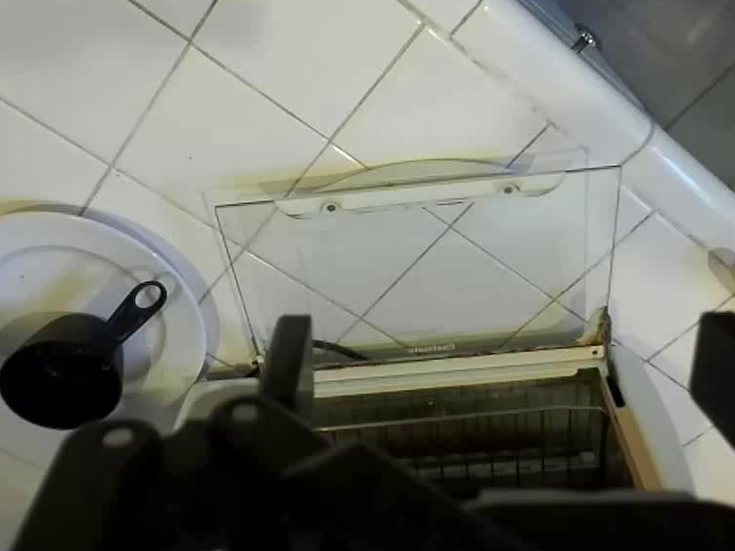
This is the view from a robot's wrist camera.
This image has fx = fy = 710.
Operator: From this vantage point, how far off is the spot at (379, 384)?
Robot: I'd estimate 57.2 centimeters.
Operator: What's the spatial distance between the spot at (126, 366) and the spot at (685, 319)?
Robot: 45.8 centimeters or so.
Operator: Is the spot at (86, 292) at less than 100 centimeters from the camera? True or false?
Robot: true
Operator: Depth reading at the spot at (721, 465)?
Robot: Around 67.0 centimeters.
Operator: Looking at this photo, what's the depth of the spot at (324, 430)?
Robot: About 58.9 centimeters from the camera.
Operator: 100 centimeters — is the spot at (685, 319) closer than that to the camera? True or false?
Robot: true
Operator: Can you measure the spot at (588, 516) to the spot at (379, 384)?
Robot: roughly 48.1 centimeters
